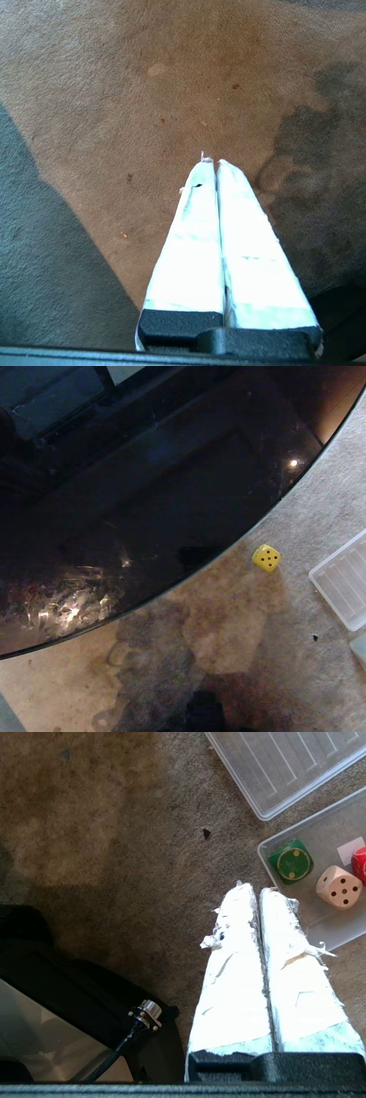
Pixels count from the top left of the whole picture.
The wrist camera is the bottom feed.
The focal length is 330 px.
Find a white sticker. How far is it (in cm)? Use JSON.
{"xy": [351, 850], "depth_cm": 49.1}
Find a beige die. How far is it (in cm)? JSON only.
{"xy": [339, 887], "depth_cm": 45.5}
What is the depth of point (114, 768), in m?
0.469
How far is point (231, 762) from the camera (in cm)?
46.0
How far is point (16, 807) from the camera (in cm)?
48.7
